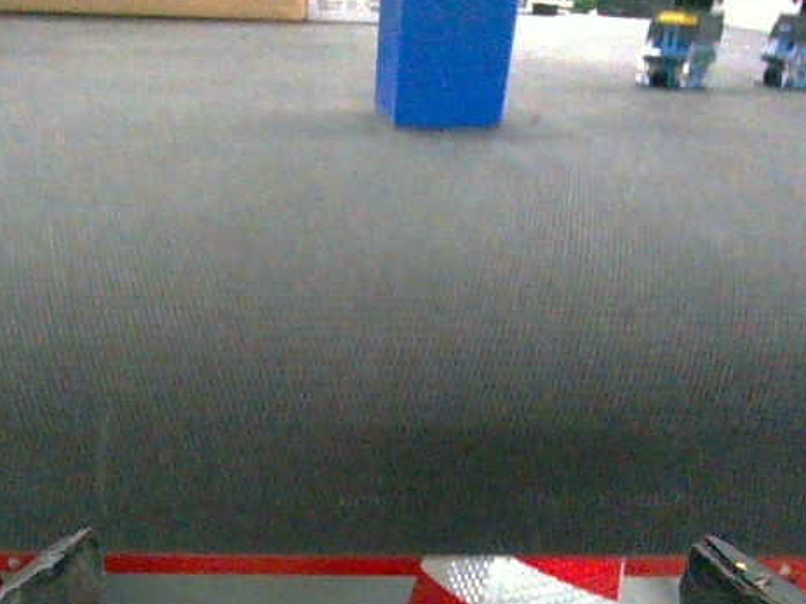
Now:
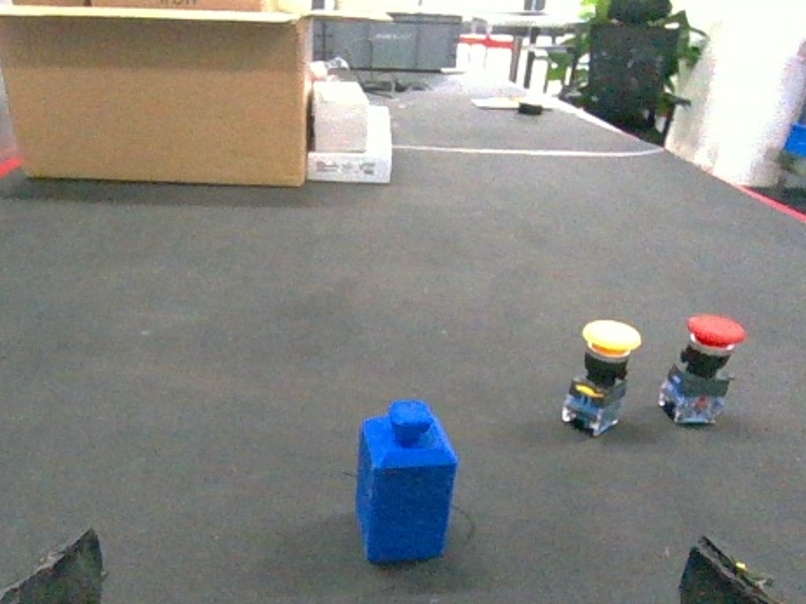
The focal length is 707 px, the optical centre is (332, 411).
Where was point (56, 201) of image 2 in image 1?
[23, 20]
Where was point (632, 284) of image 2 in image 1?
hidden
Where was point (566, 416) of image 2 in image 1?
[643, 78]
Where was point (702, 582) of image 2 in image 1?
on the gripper
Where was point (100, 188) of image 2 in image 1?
[74, 17]
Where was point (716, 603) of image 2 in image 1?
on the gripper
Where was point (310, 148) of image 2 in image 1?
out of view
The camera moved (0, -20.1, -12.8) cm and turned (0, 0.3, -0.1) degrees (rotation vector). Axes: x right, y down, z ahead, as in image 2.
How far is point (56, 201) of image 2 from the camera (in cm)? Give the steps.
Match in image 1: (23, 20)
Lens distortion: small
Corrected for the turn = (23, 20) rotated by (0, -0.3, 0.1) degrees = (19, 19)
Shift in y = 19 - 201 = -182 px
Pixels from centre = 19 - 411 = -392 px
Depth = (focal length × move down - pixels from centre × move ahead) / shift = (707 × (-20.1) - (-392) × (-12.8)) / (-182) = (-14210.7 - 5017.6) / (-182) = -19228.3 / (-182) = 105.6 cm
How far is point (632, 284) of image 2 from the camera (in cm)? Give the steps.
Match in image 1: hidden, so can't triangulate
Depth ≈ 81.6 cm
